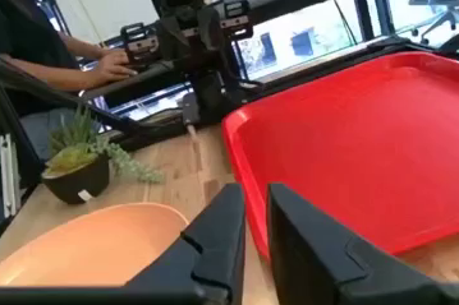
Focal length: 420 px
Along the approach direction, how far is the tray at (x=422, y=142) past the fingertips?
approximately 33.9 cm
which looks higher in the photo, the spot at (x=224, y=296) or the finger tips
the finger tips
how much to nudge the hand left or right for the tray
right by 22.0 cm
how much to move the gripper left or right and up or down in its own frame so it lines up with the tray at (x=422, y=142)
right by 22.0 cm and down by 12.4 cm
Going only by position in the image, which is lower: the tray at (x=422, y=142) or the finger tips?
the finger tips
